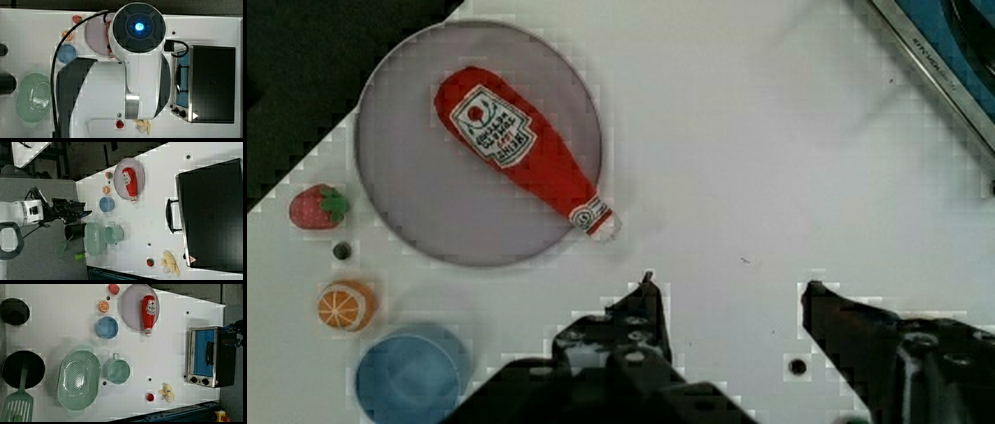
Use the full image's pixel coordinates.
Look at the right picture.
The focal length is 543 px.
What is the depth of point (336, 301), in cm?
51.5
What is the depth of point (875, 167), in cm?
54.8
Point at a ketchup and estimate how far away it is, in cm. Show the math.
Location: (519, 152)
Edge pixels: (511, 179), (553, 129)
Span in the image = √((553 − 511)² + (179 − 129)²) = 65 px
True span ≈ 5.9 cm
Depth = focal length × true span ÷ span in the image = 543 × 5.9 ÷ 65 = 49.3 cm
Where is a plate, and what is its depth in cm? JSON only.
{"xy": [413, 219], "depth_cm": 52.8}
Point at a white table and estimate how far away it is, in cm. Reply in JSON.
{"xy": [739, 159], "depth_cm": 54.4}
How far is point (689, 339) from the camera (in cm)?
54.1
